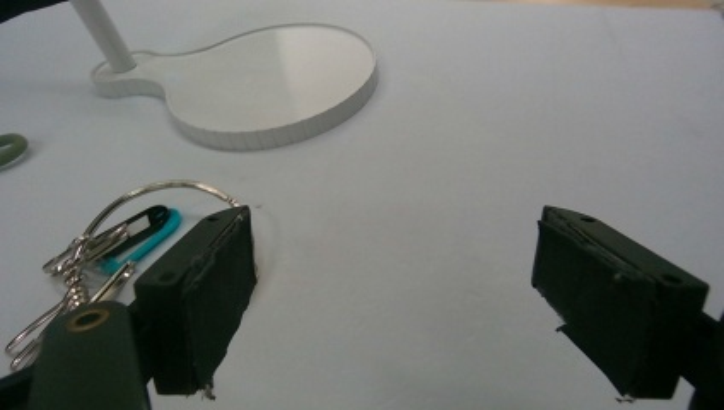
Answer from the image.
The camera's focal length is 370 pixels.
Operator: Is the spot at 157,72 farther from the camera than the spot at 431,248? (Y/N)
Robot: Y.
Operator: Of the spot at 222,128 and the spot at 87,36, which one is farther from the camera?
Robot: I'd go with the spot at 87,36.
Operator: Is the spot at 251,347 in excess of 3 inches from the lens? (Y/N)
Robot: Y.
